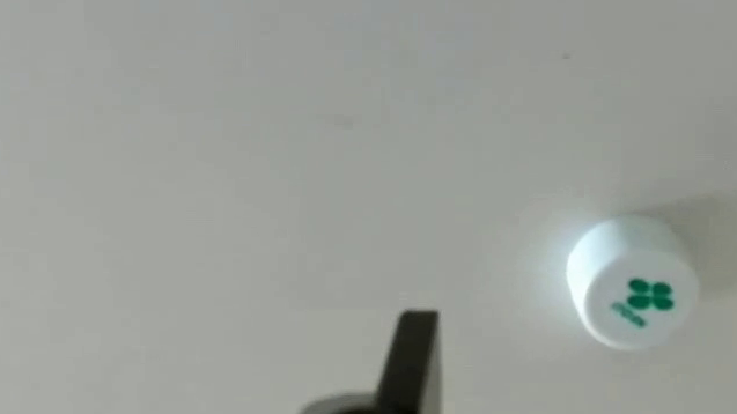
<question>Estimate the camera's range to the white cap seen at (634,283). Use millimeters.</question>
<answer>195 mm</answer>
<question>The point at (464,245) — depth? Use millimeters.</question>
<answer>206 mm</answer>
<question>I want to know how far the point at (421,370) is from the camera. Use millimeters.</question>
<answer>132 mm</answer>
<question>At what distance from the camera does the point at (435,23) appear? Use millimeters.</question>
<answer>182 mm</answer>
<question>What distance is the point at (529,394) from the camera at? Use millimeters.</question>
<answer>227 mm</answer>
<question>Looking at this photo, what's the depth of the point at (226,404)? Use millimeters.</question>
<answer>230 mm</answer>
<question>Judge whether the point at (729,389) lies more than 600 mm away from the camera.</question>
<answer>no</answer>
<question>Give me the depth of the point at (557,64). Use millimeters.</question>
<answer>184 mm</answer>
